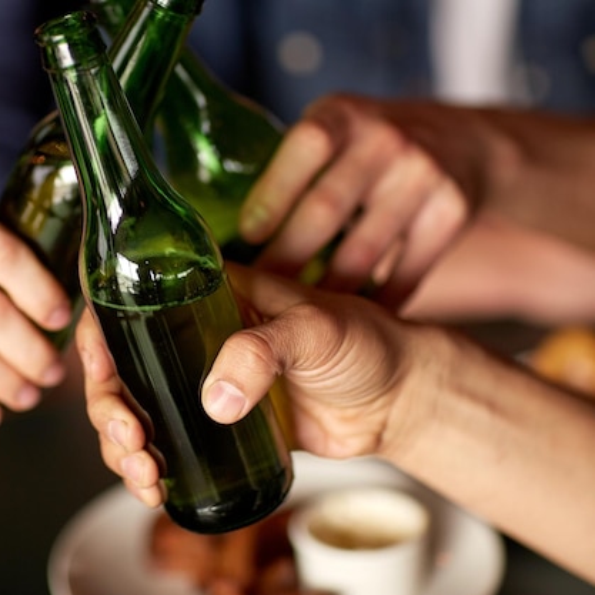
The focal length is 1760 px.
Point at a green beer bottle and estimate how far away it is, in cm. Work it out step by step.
Position in the image: (157, 291)
Endpoints: (63, 17), (234, 527)
Apparent size = √((234 - 63)² + (527 - 17)²) = 538 px
Real size ≈ 21.5 cm
Distance from the camera = focal length · real size / apparent size = 1760 · 21.5 / 538 = 70.3 cm
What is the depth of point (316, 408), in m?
0.811
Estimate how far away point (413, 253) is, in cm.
92.1
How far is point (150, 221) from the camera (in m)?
0.703
